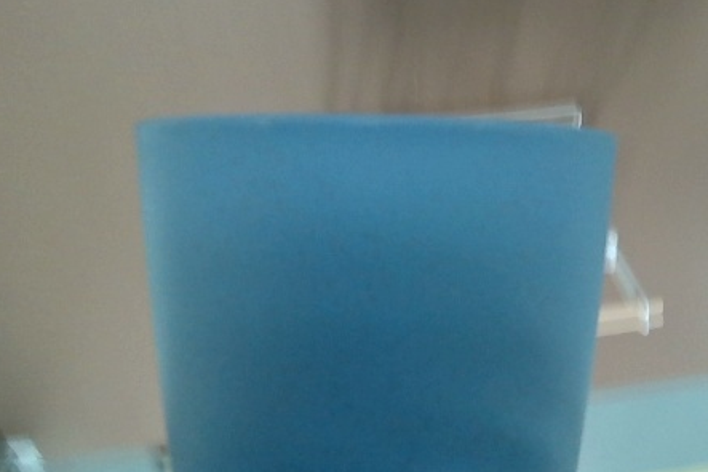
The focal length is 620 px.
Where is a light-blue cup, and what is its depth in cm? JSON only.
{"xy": [374, 287], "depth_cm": 7.5}
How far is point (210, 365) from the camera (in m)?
0.083
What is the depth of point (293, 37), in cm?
42.9
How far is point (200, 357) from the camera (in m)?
0.083
